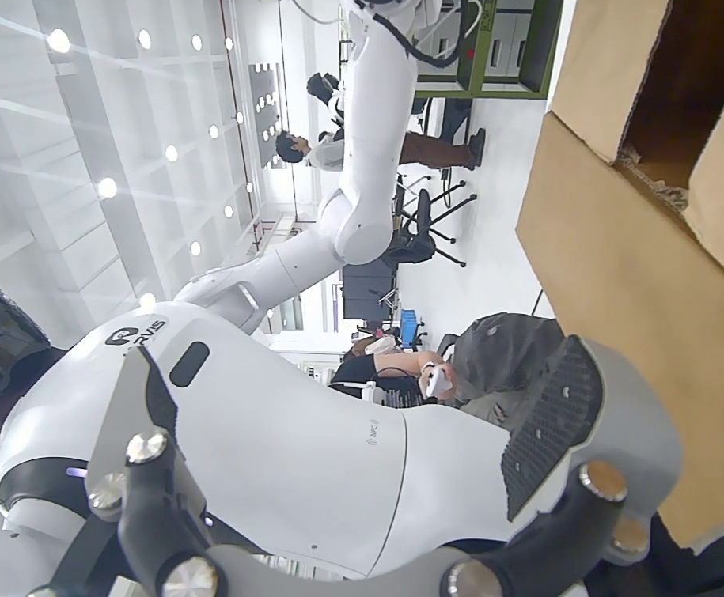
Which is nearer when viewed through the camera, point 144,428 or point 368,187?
point 144,428

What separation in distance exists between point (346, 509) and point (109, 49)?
5.662 m

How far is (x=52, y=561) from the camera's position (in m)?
0.270

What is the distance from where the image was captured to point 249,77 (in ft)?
20.076

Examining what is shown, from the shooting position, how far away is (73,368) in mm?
365

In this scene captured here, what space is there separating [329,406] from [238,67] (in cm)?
705.6

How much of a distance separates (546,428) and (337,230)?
1.774 feet

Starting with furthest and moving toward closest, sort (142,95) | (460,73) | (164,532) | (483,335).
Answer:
(142,95), (460,73), (483,335), (164,532)

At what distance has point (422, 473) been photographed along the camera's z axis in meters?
0.409

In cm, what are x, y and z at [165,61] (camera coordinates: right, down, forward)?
(-258.1, -312.0, 497.9)

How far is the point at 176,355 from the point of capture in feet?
1.305

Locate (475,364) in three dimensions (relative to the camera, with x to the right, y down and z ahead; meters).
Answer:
(0.284, 0.169, 0.945)

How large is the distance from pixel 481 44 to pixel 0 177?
4.171 m

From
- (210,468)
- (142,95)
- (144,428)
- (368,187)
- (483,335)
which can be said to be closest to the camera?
(144,428)

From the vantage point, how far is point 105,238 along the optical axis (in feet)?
14.123

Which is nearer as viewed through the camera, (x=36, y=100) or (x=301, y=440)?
(x=301, y=440)

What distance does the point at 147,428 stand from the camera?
0.084 meters

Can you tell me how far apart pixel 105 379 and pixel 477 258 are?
9.372ft

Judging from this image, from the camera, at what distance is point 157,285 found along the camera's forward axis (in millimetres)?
5069

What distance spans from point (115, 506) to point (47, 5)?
5503 mm

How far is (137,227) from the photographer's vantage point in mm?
4695

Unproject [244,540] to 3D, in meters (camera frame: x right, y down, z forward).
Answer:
(-0.127, 0.260, 0.376)

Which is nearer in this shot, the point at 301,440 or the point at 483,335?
the point at 301,440
